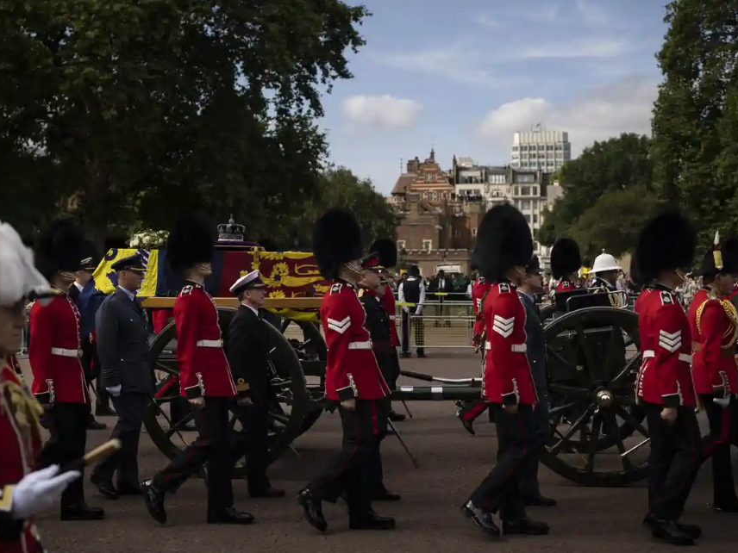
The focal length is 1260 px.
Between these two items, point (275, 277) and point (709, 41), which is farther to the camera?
point (709, 41)

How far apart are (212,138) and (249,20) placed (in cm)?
277

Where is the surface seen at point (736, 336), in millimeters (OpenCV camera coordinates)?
(2362, 385, 8152)

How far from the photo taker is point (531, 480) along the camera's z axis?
846 centimetres

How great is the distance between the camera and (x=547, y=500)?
8391 mm

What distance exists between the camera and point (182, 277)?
8.40 m

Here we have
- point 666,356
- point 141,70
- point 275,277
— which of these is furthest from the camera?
point 141,70

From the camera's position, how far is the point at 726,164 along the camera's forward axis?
32.9m

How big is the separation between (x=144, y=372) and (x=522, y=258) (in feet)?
8.99

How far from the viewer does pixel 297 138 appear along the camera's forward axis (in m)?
31.2

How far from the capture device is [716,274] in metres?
8.33

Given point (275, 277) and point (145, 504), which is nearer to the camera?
point (145, 504)

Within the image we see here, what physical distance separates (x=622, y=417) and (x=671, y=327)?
210 cm

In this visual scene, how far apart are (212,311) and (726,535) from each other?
11.1 feet

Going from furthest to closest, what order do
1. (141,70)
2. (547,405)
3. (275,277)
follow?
(141,70)
(275,277)
(547,405)

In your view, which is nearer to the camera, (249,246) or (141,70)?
(249,246)

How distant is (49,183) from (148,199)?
92.5 inches

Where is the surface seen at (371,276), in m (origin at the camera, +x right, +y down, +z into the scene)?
(0.02, 0.00, 9.33)

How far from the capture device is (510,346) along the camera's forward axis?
7431 millimetres

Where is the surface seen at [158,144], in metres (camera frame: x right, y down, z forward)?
(-4.70, -2.95, 27.89)

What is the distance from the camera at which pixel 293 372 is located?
29.6ft

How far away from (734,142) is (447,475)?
25.3m

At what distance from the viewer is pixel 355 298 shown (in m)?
7.70
